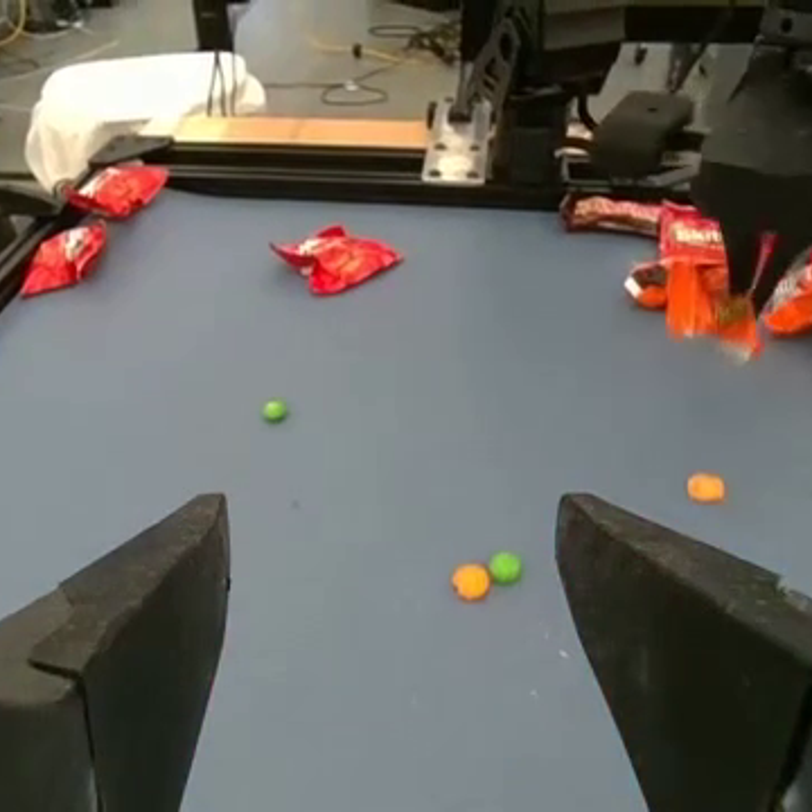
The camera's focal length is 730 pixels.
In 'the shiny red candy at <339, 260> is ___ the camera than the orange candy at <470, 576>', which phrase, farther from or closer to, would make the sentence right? farther from
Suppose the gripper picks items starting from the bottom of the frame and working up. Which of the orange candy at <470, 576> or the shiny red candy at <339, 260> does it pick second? the shiny red candy
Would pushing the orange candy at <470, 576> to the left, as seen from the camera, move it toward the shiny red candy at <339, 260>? yes
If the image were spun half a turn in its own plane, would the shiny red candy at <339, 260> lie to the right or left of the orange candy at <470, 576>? right
